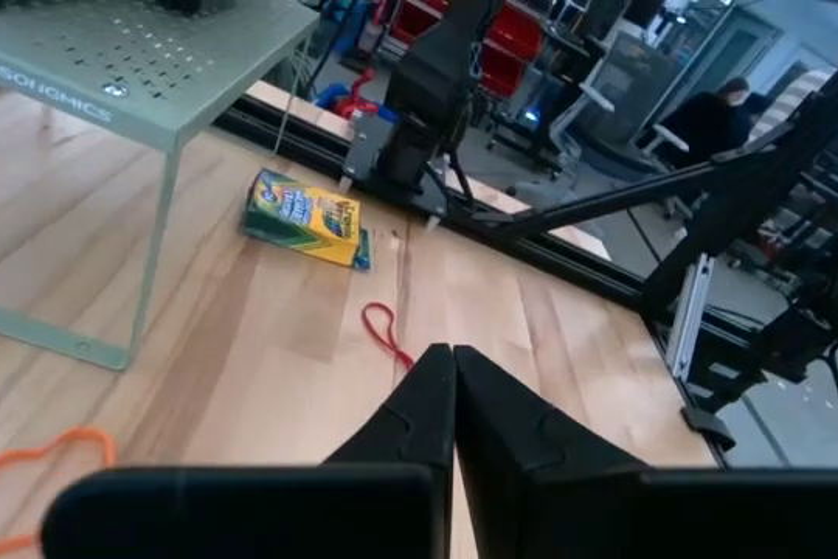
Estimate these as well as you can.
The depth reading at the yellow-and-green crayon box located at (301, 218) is 43.3 centimetres.
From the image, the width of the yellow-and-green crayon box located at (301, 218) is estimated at 10.1 centimetres.
